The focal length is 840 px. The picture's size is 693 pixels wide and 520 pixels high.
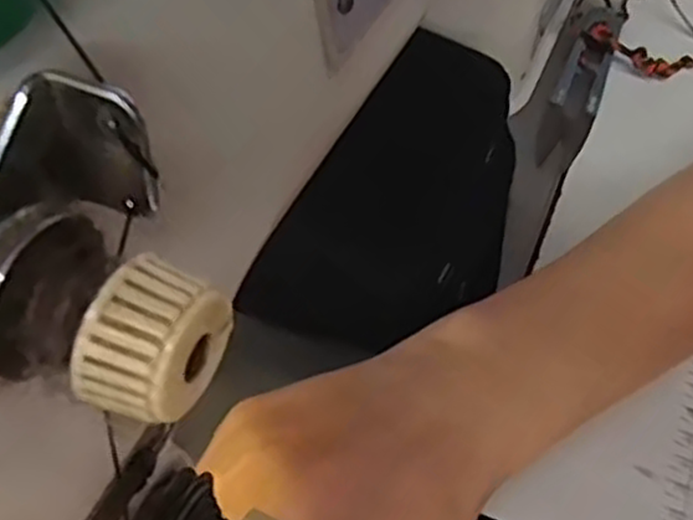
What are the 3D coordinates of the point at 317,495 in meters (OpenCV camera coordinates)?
(-0.007, 0.059, 0.214)

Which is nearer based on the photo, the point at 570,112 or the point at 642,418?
the point at 642,418

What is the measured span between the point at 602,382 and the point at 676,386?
0.062 metres

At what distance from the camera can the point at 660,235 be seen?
0.905ft

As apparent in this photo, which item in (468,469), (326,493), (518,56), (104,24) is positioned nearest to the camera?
(104,24)

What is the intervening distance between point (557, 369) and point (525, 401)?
0.015 meters

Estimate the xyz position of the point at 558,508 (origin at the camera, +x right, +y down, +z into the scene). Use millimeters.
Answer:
(71, 84, 279)

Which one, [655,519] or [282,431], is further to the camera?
[655,519]

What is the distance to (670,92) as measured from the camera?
38.9 centimetres

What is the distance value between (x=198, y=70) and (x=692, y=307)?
0.215 meters

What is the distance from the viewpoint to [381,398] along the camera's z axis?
24.5 cm

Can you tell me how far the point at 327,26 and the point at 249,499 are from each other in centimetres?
12.7

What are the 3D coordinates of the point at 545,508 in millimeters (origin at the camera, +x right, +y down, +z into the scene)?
(67, 84, 279)

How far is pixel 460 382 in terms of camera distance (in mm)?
248

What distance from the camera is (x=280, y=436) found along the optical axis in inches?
8.99

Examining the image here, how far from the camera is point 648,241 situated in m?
0.275

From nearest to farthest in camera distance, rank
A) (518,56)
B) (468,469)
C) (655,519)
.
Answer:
(468,469)
(655,519)
(518,56)

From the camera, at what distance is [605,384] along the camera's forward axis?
259 mm

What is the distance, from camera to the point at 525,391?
0.253 meters

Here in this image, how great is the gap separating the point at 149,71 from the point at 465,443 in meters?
0.168

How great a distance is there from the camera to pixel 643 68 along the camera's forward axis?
0.385 m

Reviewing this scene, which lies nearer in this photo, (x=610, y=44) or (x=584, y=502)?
(x=584, y=502)
